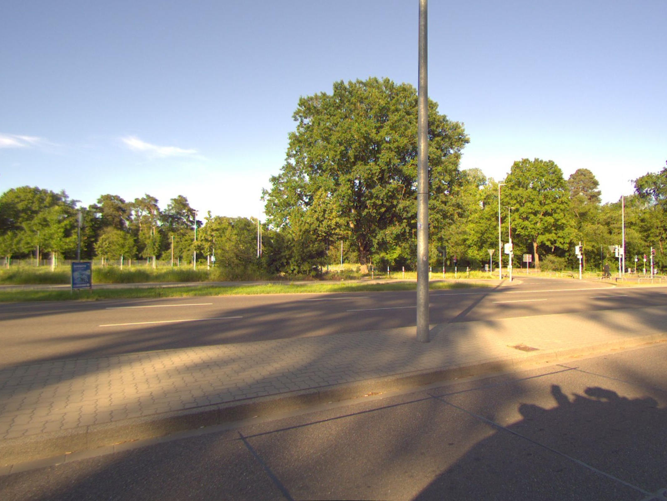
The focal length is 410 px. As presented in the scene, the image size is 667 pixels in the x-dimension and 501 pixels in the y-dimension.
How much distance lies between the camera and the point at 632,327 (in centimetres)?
785

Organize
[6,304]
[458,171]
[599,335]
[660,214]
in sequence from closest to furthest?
[599,335]
[6,304]
[458,171]
[660,214]

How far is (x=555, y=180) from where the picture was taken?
7622 cm

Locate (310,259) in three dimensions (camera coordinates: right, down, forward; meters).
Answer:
(-1.58, 0.56, 28.29)

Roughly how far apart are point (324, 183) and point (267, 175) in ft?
37.1

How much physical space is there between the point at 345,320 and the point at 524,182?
78966mm

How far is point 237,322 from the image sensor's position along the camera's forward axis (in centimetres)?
850

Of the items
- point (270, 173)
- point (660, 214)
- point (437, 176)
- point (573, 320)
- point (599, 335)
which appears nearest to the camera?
point (599, 335)

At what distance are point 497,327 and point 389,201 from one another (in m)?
36.9

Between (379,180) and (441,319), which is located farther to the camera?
(379,180)

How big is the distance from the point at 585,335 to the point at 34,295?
15.8m

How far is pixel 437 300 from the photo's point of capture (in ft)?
43.4

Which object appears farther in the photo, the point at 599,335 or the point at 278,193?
the point at 278,193

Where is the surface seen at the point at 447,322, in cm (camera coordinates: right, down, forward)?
(219, 133, 779)

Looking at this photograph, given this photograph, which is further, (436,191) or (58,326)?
(436,191)

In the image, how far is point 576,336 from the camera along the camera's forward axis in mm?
6932

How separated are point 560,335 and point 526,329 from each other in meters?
0.57

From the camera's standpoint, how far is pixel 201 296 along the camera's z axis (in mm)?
14445

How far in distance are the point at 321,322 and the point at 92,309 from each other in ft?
20.0

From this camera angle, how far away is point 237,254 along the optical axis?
27.1 meters

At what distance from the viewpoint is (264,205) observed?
43.7 m

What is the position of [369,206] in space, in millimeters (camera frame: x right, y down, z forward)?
(3656, -4371, 42102)

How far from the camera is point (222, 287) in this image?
1728 centimetres
